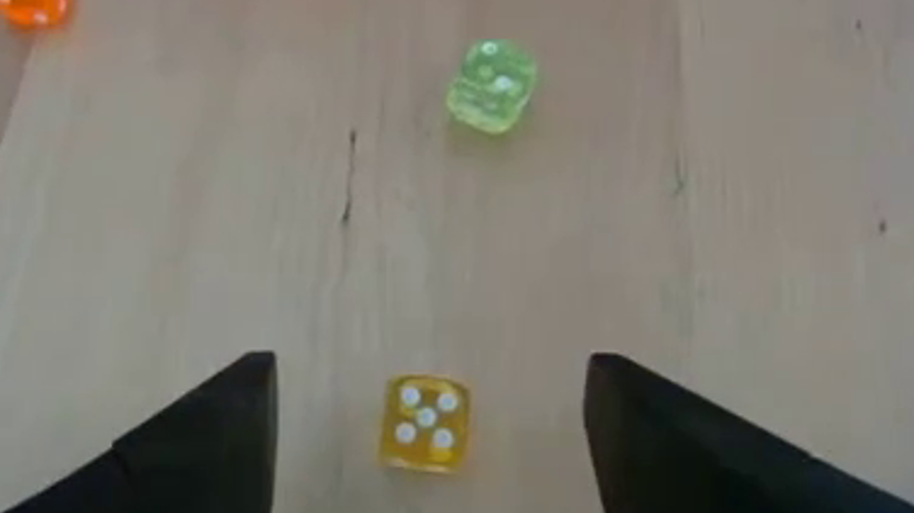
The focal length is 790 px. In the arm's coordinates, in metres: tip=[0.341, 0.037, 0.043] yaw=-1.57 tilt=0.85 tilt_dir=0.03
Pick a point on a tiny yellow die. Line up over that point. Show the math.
Tiny yellow die: at (424, 421)
Going straight down, the gripper lands at: (417, 456)
Gap right in the picture ≈ 0.001 m
Gap up in the picture ≈ 0.006 m
Picture right, in the arm's axes = (cos(yaw), sin(yaw)) = (cos(-1.57), sin(-1.57)) = (0.001, -1.000)
Picture up, in the arm's axes = (-sin(yaw), cos(yaw)) = (1.000, 0.001)
Move = gap right × picture right + gap up × picture up = 0.001 × (0.001, -1.000) + 0.006 × (1.000, 0.001) = (0.006, -0.001) m
Target = tip + move = (0.341, 0.037) + (0.006, -0.001) = (0.347, 0.036) m
Distance to move = √(0.006² + (-0.001)²) = 0.006 m
Lined up before the move (within 0.02 m)? 0.006 < 0.02, so yes
